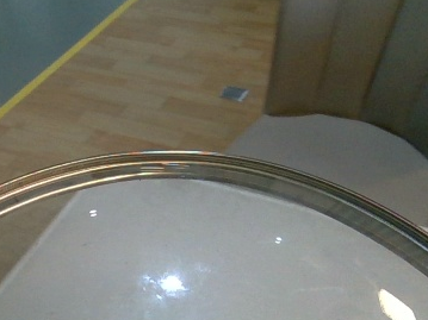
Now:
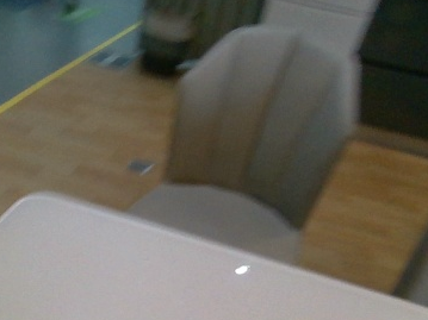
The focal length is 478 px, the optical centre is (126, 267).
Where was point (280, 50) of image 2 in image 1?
out of view
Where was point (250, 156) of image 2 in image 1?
[375, 74]
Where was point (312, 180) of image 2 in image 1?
out of view
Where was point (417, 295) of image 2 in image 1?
out of view
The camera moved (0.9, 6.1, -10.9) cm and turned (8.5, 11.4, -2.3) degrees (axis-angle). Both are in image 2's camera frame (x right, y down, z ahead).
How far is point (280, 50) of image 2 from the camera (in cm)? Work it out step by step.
Match in image 1: out of view, so can't triangulate
Depth by eye ≈ 127.3 cm
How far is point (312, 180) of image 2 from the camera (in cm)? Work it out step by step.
Match in image 1: out of view, so can't triangulate
Depth by eye ≈ 127.7 cm
